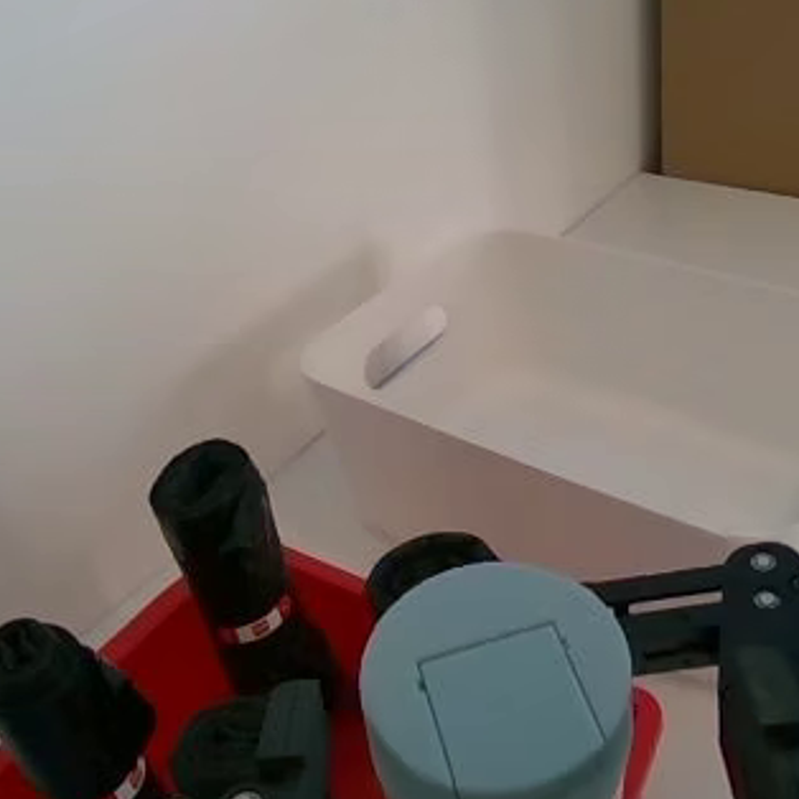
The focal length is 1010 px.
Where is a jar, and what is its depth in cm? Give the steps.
Pixel: (497, 670)
Edge pixels: (372, 760), (629, 708)
Apparent size = √((629 - 372)² + (760 - 708)²) = 262 px
True size ≈ 4.6 cm
Distance from the camera = focal length · true size / apparent size = 1010 · 4.6 / 262 = 17.7 cm
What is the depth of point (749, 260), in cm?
84.0
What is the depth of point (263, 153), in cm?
59.5
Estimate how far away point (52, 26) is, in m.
0.468
